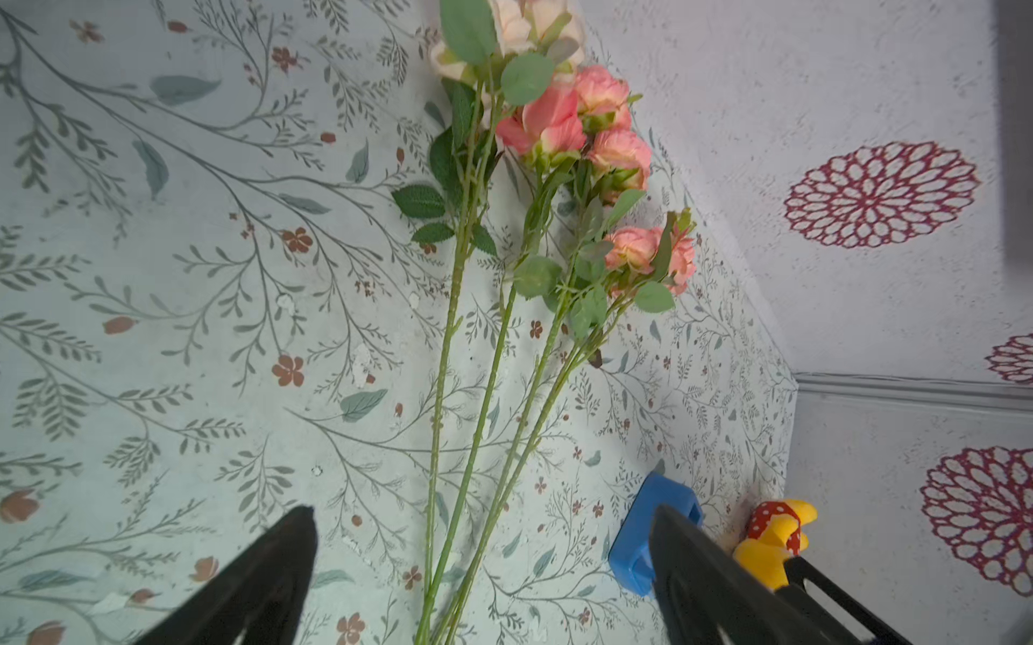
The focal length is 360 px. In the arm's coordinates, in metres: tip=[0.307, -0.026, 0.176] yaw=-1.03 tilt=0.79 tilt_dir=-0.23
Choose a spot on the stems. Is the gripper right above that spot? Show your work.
Stems: pixel (494, 365)
Where the gripper would land: (340, 418)
Offset right in the image ≈ 0.111 m
Offset up in the image ≈ 0.029 m
Image right, in the arm's axes = (cos(yaw), sin(yaw)) = (cos(-1.03), sin(-1.03)) = (0.515, -0.857)
Image up, in the arm's axes = (-sin(yaw), cos(yaw)) = (0.857, 0.515)
Move = offset right * image right + offset up * image up = 0.111 * (0.515, -0.857) + 0.029 * (0.857, 0.515) = (0.082, -0.080) m
Goal = tip + move = (0.307, -0.026) + (0.082, -0.080) = (0.389, -0.106) m
Length of the move = sqrt(0.082^2 + (-0.080)^2) = 0.115 m
Lined up (within 0.02 m)? 0.115 >= 0.02, so no
